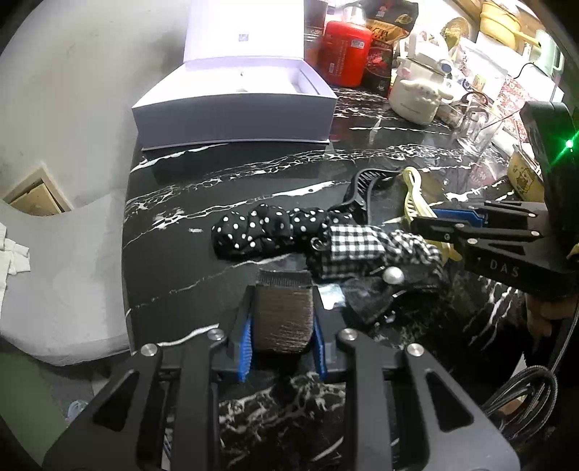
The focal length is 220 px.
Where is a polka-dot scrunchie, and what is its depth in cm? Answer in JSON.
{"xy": [268, 231], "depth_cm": 13.9}
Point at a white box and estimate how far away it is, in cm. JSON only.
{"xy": [244, 82], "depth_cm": 29.6}
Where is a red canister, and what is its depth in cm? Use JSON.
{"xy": [340, 66], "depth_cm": 35.3}
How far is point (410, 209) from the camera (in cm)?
17.3
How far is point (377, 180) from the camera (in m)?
0.19
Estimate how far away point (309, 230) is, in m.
0.14
